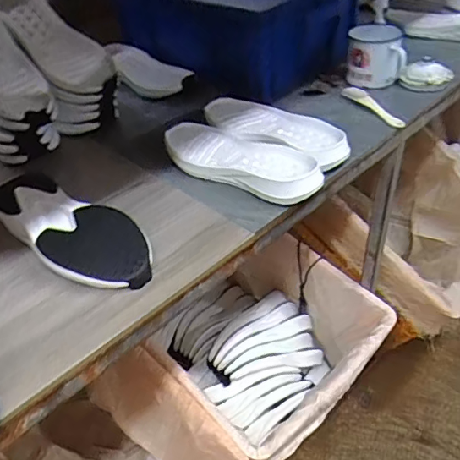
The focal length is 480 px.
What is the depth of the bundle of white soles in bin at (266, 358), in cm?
121.0
